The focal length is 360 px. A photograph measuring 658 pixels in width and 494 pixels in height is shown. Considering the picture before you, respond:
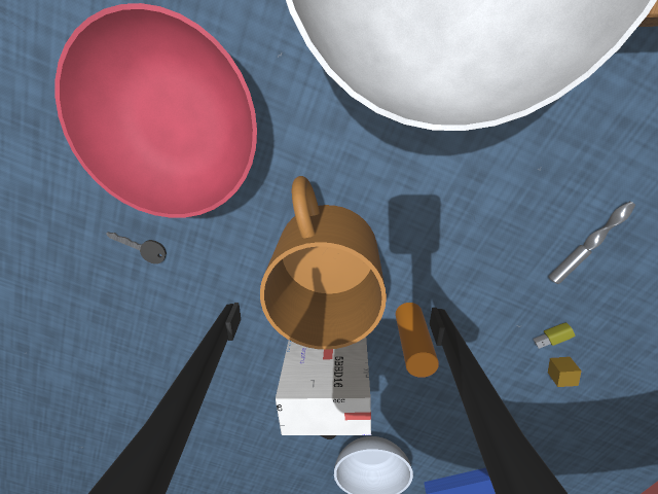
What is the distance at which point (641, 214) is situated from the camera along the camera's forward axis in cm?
29.8

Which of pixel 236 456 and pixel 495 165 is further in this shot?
pixel 236 456

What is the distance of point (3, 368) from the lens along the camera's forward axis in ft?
1.34

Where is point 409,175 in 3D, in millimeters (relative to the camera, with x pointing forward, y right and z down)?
(294, 66, -59)

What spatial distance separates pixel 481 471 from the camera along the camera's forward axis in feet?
1.44

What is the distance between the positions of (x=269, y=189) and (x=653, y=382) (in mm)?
436

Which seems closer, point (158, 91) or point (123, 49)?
point (123, 49)

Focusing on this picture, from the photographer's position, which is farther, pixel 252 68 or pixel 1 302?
pixel 1 302

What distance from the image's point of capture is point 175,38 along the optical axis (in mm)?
245

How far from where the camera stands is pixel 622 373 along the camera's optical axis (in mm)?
369

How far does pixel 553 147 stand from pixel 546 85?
0.304 feet

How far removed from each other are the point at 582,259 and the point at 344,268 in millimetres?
204

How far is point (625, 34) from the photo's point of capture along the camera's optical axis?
178 mm

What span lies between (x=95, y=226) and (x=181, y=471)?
13.65 inches

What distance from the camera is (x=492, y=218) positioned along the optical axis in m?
0.31

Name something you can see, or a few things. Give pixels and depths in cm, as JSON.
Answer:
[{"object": "box", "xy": [325, 391], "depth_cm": 28.7}, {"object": "cylinder", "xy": [415, 341], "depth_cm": 29.4}, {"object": "mug", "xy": [323, 278], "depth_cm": 33.4}, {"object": "bowl", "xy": [155, 110], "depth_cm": 27.8}, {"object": "plug", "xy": [554, 336], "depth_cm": 34.0}, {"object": "key", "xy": [146, 248], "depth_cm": 33.0}]

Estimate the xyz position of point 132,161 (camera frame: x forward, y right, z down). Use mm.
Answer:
(287, -158, -69)

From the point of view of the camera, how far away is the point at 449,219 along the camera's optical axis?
0.31 m
